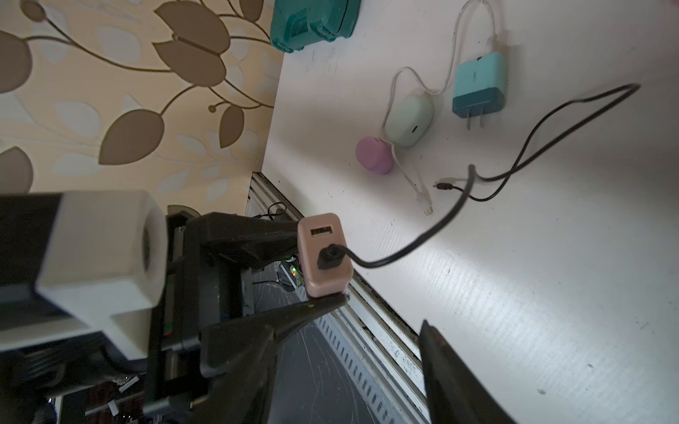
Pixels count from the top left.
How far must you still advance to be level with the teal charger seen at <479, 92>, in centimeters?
18.0 centimeters
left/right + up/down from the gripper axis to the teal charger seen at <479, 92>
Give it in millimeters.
right 122 millimeters, up 79 millimeters
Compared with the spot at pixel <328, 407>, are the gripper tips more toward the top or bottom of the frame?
top
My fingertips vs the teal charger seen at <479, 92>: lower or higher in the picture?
lower
